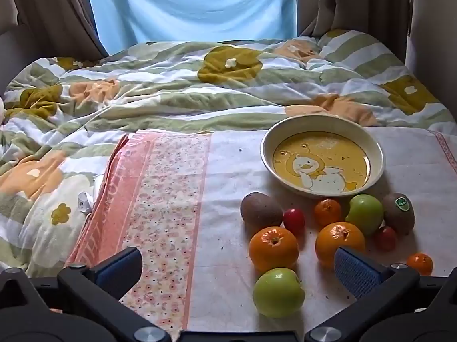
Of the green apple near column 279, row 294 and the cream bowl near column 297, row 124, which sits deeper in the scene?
the cream bowl
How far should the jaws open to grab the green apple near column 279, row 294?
5.3 cm
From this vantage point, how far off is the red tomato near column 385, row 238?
34.6 cm
